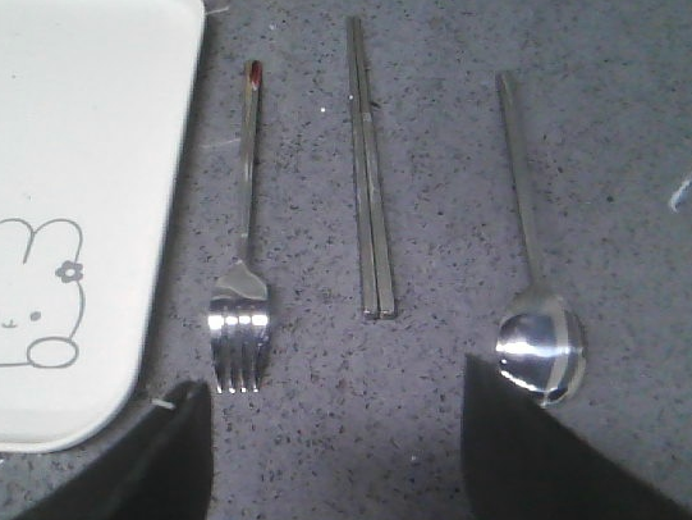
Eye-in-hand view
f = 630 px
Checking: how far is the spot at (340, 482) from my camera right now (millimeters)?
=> 240 mm.
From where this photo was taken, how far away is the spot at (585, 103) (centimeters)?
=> 33.9 cm.
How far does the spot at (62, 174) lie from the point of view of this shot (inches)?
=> 12.0 in.
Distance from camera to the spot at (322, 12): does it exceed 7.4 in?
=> Yes.
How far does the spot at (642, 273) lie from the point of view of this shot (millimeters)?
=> 289 mm.
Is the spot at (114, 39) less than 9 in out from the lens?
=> No.
